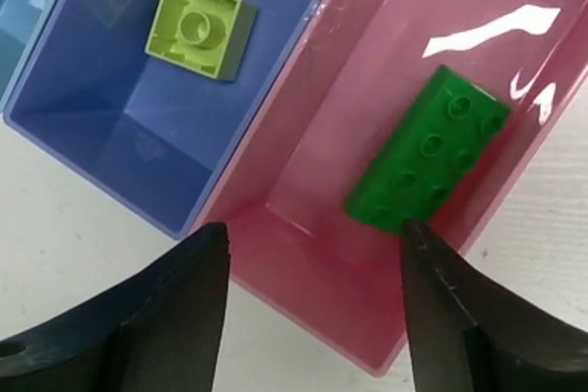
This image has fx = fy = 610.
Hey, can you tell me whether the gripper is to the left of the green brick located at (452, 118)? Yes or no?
yes
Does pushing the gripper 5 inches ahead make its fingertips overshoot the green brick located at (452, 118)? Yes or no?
yes
